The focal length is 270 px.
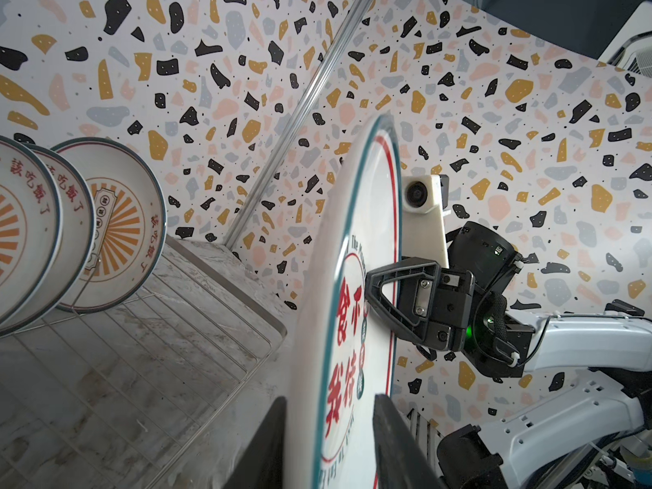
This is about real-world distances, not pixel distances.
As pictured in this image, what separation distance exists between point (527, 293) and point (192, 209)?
904 millimetres

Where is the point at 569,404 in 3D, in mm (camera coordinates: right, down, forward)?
(336, 206, 360)

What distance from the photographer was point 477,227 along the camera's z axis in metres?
0.300

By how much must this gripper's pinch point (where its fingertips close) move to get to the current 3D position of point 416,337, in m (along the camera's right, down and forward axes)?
(0.073, 0.016, 0.128)

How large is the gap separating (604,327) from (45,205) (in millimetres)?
608

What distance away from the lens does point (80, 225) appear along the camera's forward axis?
276 millimetres

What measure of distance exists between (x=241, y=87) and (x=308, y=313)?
0.753 meters

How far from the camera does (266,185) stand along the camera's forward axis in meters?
0.921

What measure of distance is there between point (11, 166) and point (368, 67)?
843mm

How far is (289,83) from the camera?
81.0 cm

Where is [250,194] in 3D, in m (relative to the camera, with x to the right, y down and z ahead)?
(-0.248, -0.152, 0.913)

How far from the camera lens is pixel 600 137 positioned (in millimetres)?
670

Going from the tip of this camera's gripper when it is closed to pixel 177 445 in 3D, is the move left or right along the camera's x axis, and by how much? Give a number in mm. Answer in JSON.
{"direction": "left", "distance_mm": 165}

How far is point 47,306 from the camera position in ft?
0.821

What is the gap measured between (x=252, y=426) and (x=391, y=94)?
2.790ft

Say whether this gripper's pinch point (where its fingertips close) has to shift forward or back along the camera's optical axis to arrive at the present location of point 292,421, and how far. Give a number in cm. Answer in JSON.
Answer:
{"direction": "back", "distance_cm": 2.1}

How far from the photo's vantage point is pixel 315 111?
2.929ft

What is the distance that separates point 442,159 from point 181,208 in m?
0.727

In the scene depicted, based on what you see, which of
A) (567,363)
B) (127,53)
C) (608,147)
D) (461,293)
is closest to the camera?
(461,293)

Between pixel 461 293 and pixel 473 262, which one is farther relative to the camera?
pixel 473 262

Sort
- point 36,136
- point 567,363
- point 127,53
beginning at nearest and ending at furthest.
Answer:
point 567,363 < point 36,136 < point 127,53

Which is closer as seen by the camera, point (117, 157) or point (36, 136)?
point (117, 157)

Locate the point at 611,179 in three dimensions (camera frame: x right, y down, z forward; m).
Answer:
(0.685, -0.146, 0.650)

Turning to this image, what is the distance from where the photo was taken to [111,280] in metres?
0.345

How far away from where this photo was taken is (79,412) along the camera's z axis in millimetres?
270

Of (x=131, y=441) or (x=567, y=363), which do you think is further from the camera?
(x=567, y=363)

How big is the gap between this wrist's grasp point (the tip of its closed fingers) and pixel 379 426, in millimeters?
21
